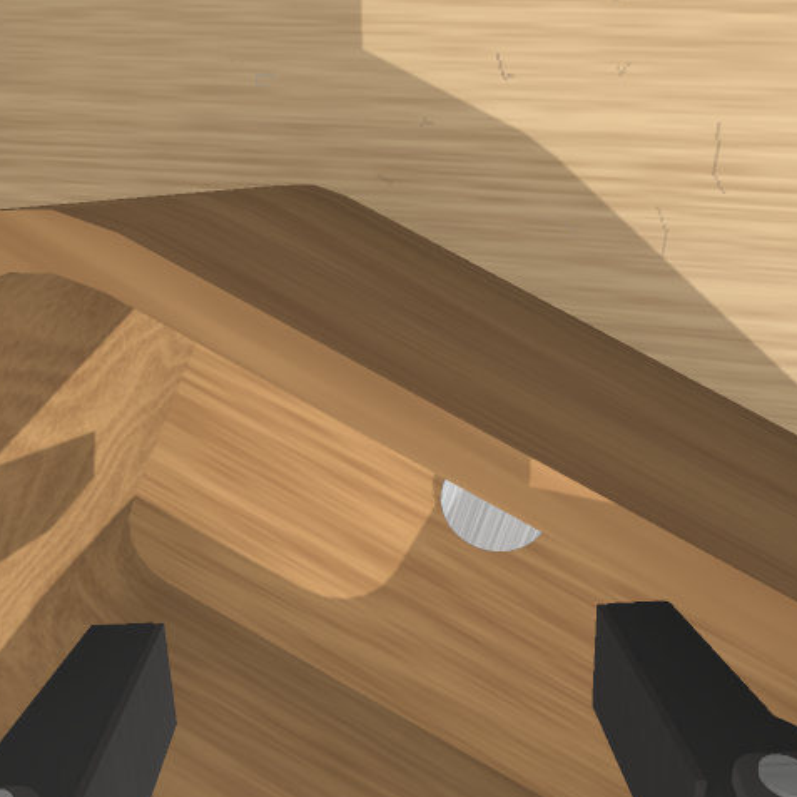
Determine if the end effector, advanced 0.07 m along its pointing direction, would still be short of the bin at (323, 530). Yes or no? No.
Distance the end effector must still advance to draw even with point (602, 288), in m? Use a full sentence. The forward offset of point (602, 288) from the gripper's fingertips along the approach axis is 0.038 m.
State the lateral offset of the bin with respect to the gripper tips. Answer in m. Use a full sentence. With respect to the gripper tips, the lateral displacement of the bin is 0.010 m to the left.
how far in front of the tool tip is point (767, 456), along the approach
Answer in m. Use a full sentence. Point (767, 456) lies ahead of the gripper tips, along the gripper axis, by 0.006 m.
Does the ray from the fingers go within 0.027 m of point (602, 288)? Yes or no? No.
